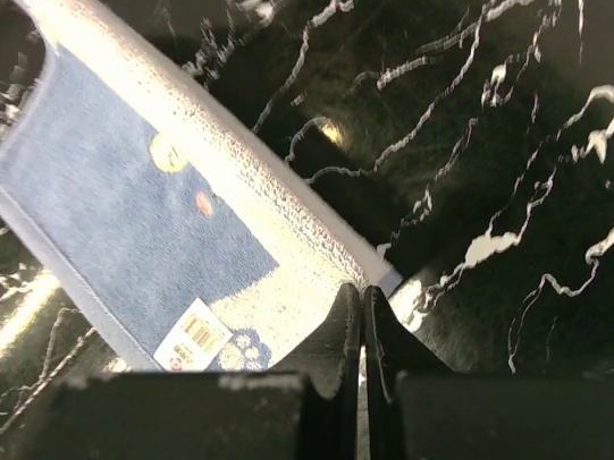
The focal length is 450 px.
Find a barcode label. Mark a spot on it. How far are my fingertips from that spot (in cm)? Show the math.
Where the fingertips would meet: at (362, 296), depth ≈ 14.9 cm
Barcode label: at (198, 335), depth ≈ 25.5 cm
Forward = object depth - fingertip depth = 25.5 - 14.9 = 10.6 cm
Right of the fingertips ≈ -9.6 cm
Down from the fingertips ≈ 3.7 cm
Straight-line distance = sqrt(forward^2 + right^2 + down^2) = sqrt(10.6^2 + (-9.6)^2 + 3.7^2) = 14.8 cm
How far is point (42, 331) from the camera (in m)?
0.296
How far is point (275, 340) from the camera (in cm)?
24.4
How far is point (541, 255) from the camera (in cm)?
21.5
